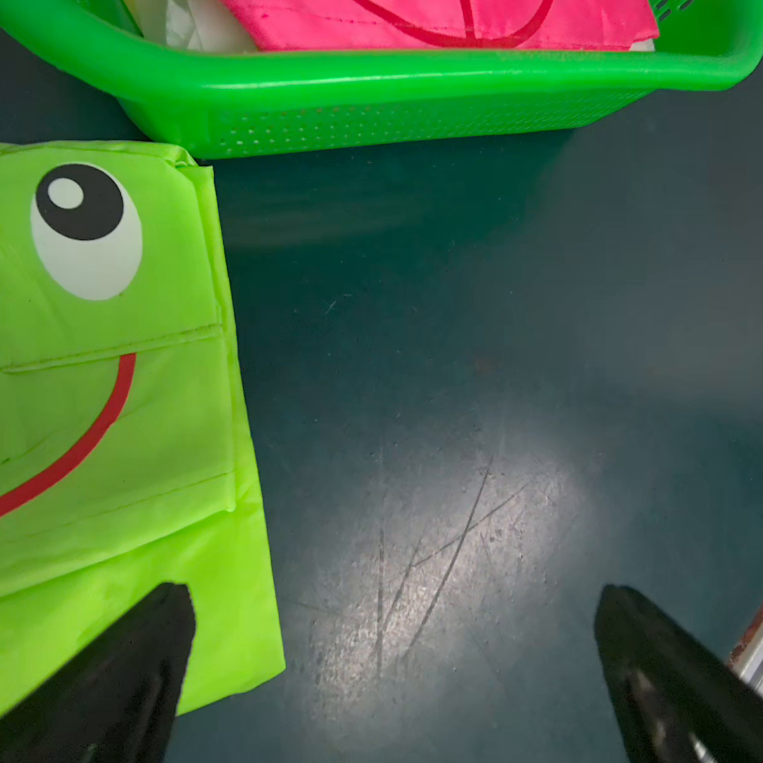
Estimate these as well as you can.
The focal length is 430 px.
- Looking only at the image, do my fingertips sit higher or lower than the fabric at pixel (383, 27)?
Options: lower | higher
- lower
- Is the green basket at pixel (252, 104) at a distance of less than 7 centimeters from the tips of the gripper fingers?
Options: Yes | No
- No
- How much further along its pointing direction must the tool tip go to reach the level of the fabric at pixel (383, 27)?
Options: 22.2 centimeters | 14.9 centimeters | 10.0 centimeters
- 14.9 centimeters
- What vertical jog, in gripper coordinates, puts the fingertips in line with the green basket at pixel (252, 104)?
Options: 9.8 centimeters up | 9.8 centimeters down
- 9.8 centimeters up
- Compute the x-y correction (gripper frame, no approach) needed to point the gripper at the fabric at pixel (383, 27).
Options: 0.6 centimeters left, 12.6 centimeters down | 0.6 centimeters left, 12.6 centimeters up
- 0.6 centimeters left, 12.6 centimeters up
